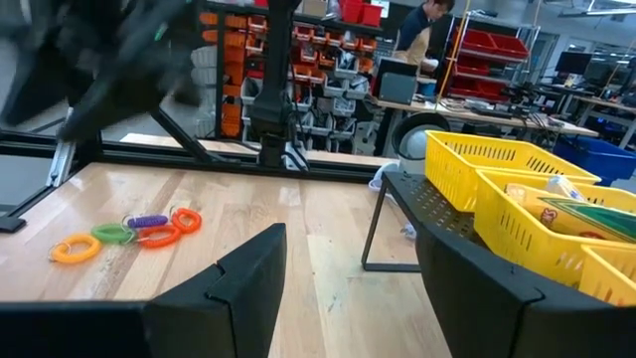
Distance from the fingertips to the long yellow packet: 19 cm.
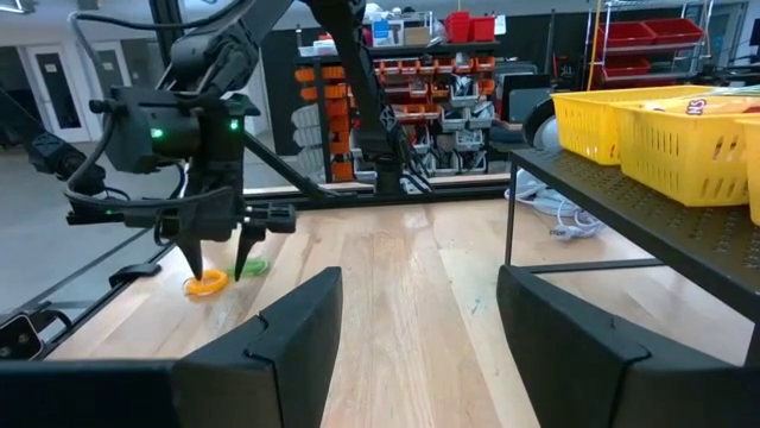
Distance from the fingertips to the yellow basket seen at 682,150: 22 cm.
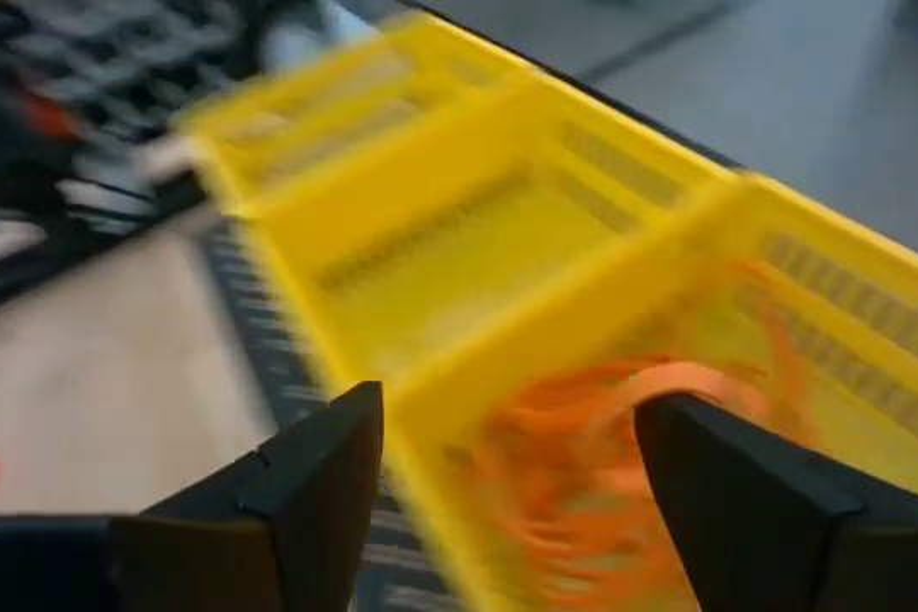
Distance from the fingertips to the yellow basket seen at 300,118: 25 cm.
